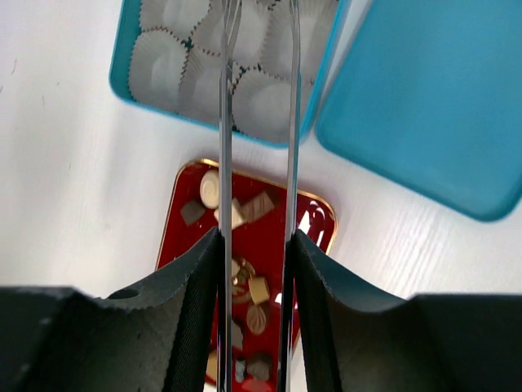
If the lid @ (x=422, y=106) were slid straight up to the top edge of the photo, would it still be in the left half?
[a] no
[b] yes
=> a
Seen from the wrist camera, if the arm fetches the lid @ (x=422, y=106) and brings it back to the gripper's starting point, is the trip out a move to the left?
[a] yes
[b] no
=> b
